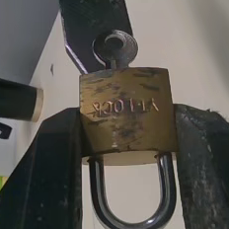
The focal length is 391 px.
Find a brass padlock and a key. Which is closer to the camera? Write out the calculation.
Brass padlock: pixel (125, 114), depth: about 9.4 cm
Key: pixel (116, 51), depth: about 12.0 cm
Depths: 9.4 < 12.0
Closer: brass padlock
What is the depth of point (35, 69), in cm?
70.6
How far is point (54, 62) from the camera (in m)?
0.589
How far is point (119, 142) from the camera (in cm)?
9.2
